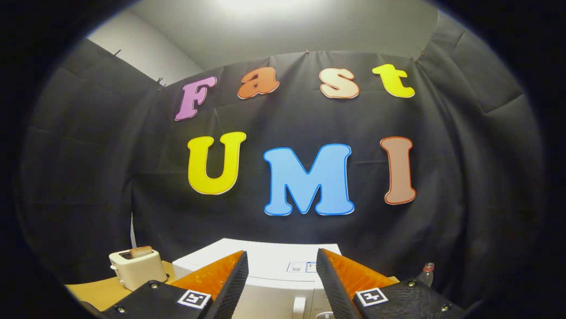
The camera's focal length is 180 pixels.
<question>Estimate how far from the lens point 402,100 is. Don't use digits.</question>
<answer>Sixty-six centimetres.</answer>
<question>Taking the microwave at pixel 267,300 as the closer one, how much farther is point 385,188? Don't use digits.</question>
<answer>Thirty-three centimetres.</answer>
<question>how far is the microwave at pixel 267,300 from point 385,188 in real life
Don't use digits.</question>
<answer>Fifty-six centimetres.</answer>
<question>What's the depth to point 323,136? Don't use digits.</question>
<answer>Sixty-eight centimetres.</answer>
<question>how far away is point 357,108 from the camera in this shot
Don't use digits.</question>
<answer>Sixty-nine centimetres.</answer>
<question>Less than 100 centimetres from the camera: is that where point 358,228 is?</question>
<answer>Yep.</answer>
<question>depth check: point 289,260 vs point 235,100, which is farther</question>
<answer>Point 235,100.</answer>
